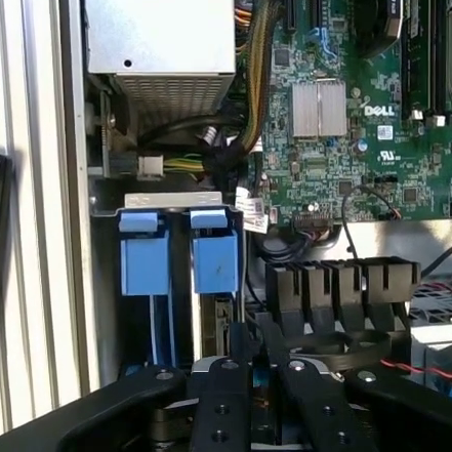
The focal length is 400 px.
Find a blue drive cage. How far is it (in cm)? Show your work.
Pixel: (157, 238)
Opposite edges: (121, 289), (240, 284)
Size in pixels = √((240 − 121)² + (289 − 284)²) = 119 px
Physical size ≈ 5.5 cm
Depth = focal length × physical size / size in pixels = 400 × 5.5 / 119 = 18.5 cm
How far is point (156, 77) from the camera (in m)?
0.177
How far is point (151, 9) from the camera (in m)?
0.170
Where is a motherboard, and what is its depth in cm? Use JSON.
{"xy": [425, 116], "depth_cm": 32.2}
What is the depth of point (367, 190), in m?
0.335
